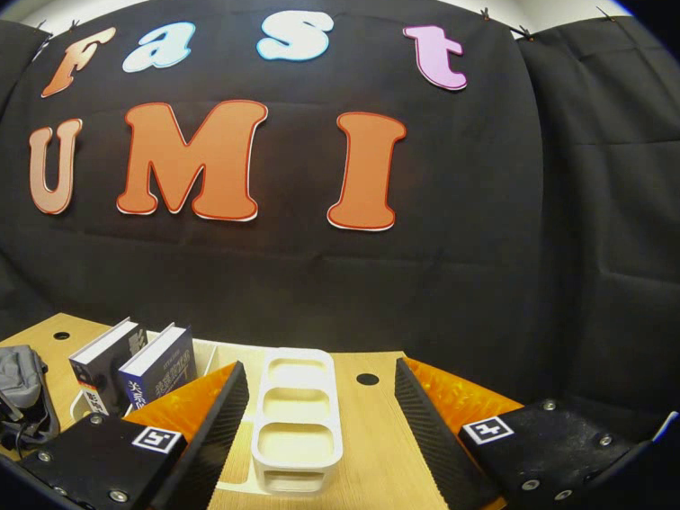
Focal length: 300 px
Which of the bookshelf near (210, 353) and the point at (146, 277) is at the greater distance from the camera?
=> The point at (146, 277)
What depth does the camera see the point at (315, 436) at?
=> 24 cm
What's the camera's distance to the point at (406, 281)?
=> 68 cm
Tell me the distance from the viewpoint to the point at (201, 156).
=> 52 cm
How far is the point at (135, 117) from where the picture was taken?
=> 47 cm
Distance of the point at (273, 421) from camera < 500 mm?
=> Yes
